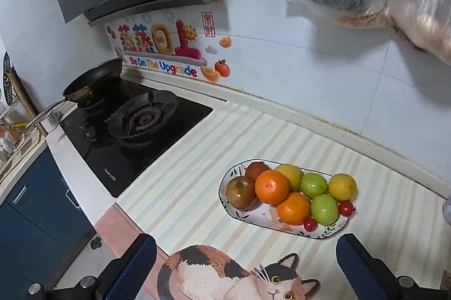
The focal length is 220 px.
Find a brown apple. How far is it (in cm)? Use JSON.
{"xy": [241, 191], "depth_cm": 41.5}
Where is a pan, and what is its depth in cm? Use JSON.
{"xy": [95, 83], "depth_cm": 64.2}
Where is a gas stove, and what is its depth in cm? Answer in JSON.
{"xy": [136, 131], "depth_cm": 60.9}
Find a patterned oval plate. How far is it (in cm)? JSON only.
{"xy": [316, 236], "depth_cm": 38.6}
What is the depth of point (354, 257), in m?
0.089
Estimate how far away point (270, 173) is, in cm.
39.6
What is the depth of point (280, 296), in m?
0.344
